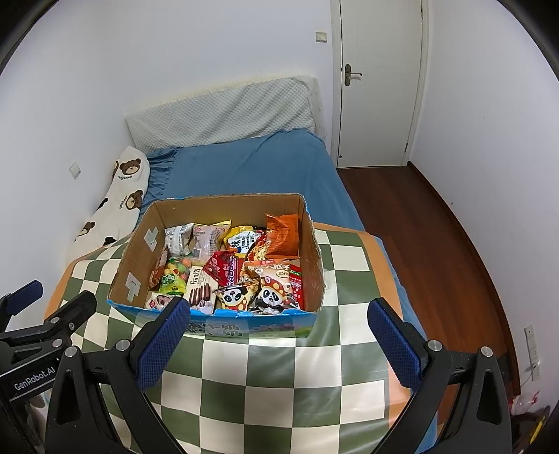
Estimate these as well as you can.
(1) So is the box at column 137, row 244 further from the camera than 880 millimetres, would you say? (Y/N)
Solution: N
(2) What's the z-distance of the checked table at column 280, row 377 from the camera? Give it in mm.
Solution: Approximately 288 millimetres.
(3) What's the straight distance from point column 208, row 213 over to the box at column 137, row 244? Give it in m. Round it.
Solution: 0.16 metres or so.
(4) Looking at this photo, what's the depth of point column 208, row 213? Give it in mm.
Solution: About 437 millimetres from the camera.
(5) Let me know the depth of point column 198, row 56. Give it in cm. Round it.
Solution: 101 centimetres from the camera.
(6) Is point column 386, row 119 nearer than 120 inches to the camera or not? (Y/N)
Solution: Y
